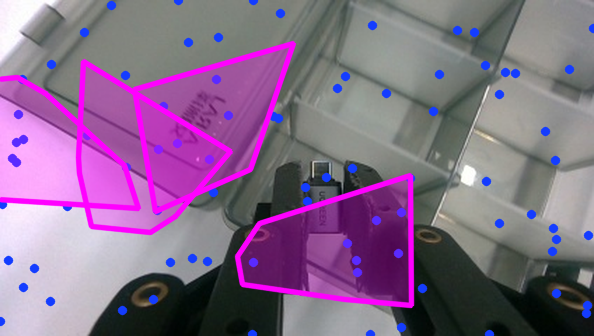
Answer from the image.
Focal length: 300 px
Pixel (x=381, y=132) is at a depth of 0.151 meters.
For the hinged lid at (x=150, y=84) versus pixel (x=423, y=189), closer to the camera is pixel (x=423, y=189).
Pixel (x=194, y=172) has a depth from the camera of 0.137 meters.
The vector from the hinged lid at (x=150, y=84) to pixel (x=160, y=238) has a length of 0.078 meters.
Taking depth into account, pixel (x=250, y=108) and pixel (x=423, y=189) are 0.089 meters apart.
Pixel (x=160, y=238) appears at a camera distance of 0.139 meters.
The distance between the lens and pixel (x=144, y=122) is 0.148 meters.
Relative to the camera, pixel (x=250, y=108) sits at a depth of 0.151 meters.
